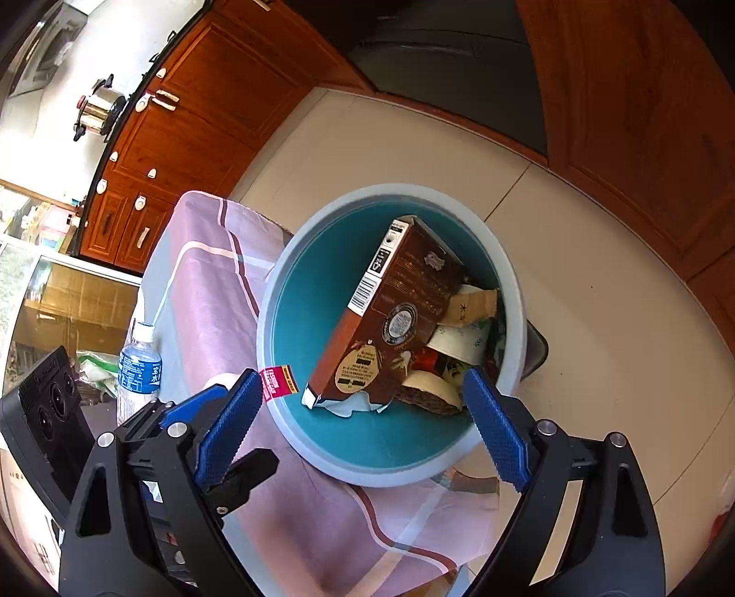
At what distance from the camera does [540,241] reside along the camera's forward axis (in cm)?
50.5

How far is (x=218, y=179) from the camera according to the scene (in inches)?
43.30

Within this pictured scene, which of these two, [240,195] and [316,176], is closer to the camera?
[316,176]

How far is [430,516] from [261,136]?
139.1cm

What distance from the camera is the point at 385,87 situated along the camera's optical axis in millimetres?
677

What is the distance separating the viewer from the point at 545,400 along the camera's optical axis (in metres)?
0.440

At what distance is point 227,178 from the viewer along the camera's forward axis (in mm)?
1125

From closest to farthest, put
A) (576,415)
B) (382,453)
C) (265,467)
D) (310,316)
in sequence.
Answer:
(265,467) < (382,453) < (310,316) < (576,415)

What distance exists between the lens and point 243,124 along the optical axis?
0.987 m

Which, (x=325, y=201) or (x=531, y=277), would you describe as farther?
(x=325, y=201)

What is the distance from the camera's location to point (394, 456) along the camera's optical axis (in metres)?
0.201

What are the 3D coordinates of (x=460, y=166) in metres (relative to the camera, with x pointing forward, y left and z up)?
(0.645, -0.252, 0.335)

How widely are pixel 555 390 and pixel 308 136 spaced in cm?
123.7

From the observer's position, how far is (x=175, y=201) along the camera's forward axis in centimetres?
103.0

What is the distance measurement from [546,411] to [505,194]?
48.1 centimetres

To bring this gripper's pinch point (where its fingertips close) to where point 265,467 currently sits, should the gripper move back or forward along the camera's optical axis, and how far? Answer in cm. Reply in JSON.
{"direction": "back", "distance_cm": 2.1}

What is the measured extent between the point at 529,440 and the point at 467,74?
1.821 feet

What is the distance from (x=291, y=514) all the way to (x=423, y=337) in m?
0.207

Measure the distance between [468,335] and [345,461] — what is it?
17.4cm

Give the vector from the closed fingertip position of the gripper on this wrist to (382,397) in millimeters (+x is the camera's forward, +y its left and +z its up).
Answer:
(153, -19, -69)

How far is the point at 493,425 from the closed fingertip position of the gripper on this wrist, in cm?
6.4

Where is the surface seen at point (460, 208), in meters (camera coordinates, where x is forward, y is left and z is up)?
(0.169, -0.063, 0.057)

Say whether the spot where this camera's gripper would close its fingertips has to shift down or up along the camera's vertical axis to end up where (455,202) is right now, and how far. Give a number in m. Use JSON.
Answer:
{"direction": "up", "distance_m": 0.098}

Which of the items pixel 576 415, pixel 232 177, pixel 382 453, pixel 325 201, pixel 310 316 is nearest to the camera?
pixel 382 453

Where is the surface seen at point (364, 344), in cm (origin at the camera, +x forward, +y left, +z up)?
(24.0, -0.1, -4.1)

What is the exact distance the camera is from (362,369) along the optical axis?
0.820 ft

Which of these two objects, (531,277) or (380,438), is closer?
(380,438)
